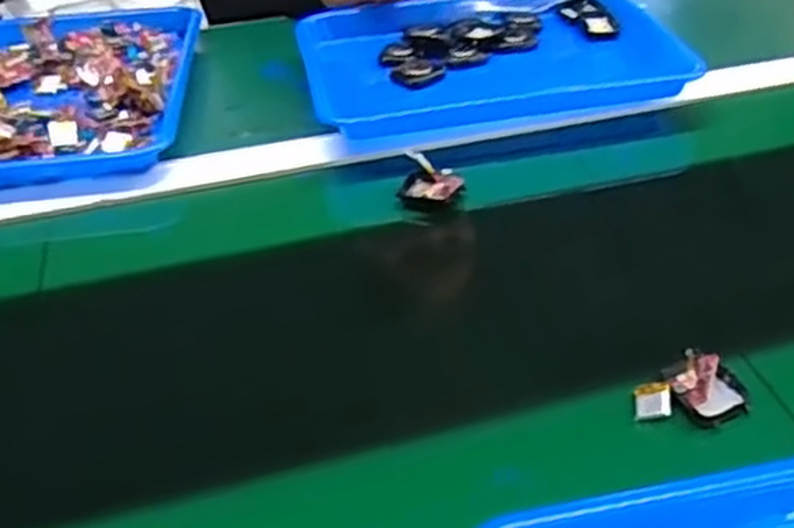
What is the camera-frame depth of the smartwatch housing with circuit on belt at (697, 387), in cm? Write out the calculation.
Edge pixels: (633, 391), (747, 400)
Actual span across the line of sight: about 6.5 cm
Apparent span = sqrt((747 - 633)^2 + (400 - 391)^2) = 114 px
Focal length: about 870 px
Distance from the camera = focal length * actual span / apparent span = 870 * 6.5 / 114 = 49.6 cm
